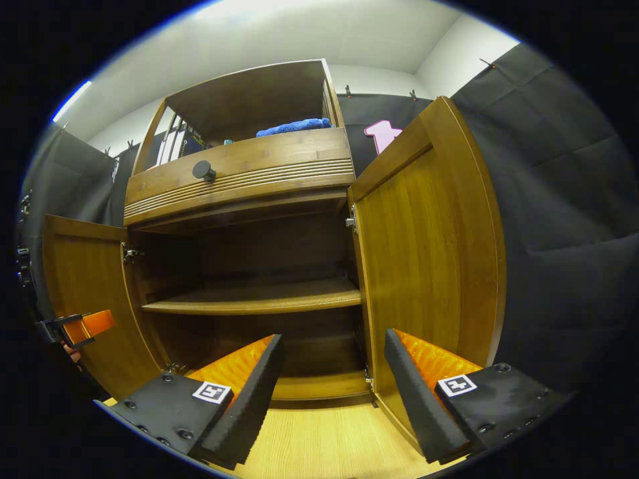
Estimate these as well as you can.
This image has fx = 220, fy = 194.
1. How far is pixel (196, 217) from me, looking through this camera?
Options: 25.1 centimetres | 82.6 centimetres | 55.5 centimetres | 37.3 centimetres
37.3 centimetres
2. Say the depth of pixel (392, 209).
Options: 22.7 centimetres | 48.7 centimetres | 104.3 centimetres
22.7 centimetres
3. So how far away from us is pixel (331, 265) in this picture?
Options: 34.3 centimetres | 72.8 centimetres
72.8 centimetres
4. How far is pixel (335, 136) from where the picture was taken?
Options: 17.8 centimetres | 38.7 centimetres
38.7 centimetres
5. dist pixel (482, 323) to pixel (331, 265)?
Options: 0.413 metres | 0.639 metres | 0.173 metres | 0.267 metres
0.639 metres
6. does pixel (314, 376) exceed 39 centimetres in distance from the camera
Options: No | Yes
Yes
